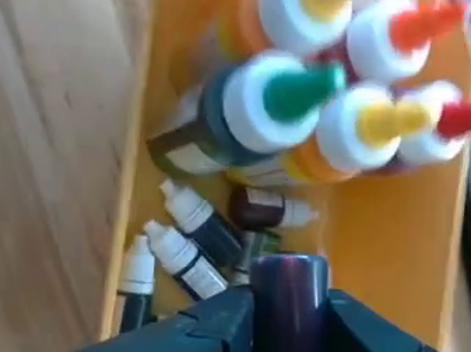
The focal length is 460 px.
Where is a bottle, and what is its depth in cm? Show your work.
Position in the image: (189, 267)
Edges: (168, 273), (196, 246)
Span in the image = sqrt((196 - 168)^2 + (273 - 246)^2) = 39 px
Real span: about 1.8 cm
Depth = focal length * real span / span in the image = 460 * 1.8 / 39 = 21.2 cm
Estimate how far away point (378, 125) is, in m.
0.14
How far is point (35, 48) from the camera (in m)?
0.19
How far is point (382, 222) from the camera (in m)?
0.23
